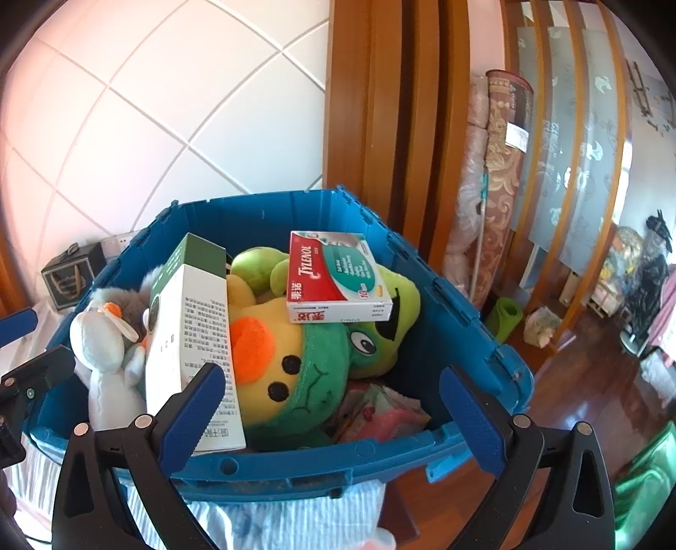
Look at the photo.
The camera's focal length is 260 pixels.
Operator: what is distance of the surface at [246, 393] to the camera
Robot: 13.8 centimetres
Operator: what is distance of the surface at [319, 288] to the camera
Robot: 16.9 centimetres
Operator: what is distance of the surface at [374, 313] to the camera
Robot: 16.7 centimetres
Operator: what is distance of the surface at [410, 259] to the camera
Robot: 27.5 centimetres
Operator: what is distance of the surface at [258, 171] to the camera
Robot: 72.5 centimetres
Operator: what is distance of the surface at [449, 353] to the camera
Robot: 20.7 centimetres
